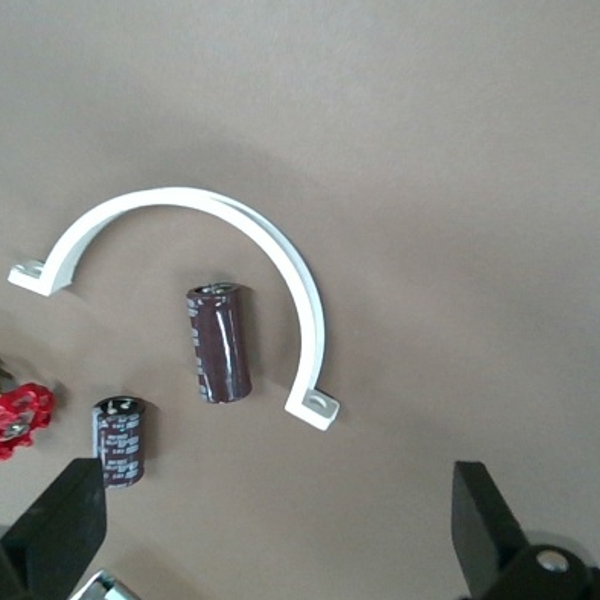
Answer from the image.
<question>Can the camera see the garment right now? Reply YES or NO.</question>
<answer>NO</answer>
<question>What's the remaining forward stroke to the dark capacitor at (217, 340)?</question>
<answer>15.4 cm</answer>
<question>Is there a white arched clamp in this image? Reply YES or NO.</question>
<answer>YES</answer>
